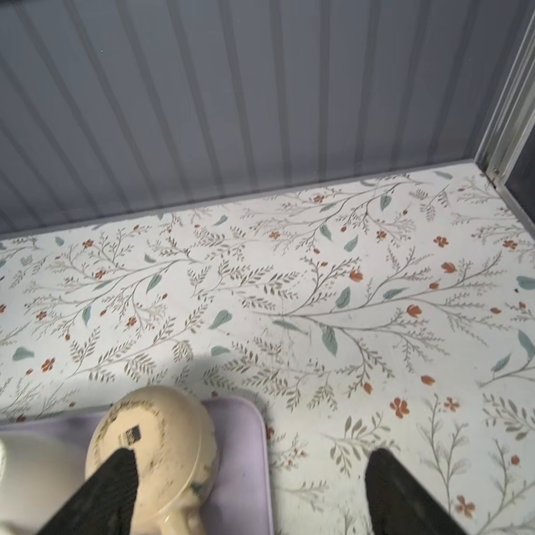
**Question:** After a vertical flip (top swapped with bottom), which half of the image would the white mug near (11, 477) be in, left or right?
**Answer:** left

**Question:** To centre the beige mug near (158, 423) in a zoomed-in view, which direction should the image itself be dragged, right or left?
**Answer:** right

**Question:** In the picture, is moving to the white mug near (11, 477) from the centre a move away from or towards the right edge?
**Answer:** away from

